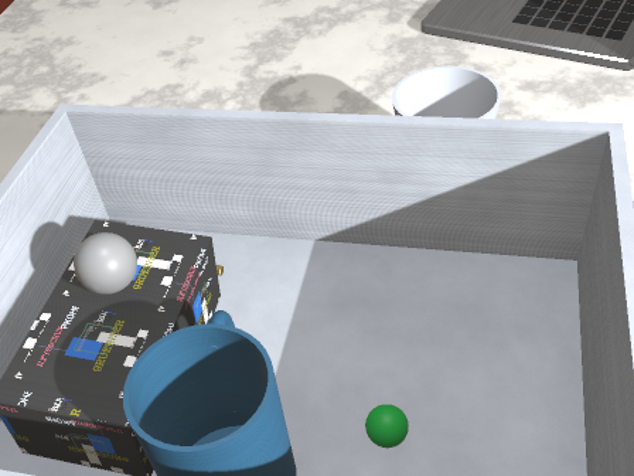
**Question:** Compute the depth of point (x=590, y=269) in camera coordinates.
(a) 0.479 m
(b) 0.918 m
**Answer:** (a)

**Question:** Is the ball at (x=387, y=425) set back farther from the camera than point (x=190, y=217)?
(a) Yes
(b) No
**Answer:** (b)

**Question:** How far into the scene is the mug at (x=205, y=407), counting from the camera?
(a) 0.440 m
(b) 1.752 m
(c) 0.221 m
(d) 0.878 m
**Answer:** (a)

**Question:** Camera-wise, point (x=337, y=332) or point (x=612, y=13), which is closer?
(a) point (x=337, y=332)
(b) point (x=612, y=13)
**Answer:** (a)

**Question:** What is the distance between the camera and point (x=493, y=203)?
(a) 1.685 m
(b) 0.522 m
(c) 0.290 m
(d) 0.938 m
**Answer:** (b)

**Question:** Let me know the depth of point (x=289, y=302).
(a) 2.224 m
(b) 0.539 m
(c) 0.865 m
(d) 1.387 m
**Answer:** (b)

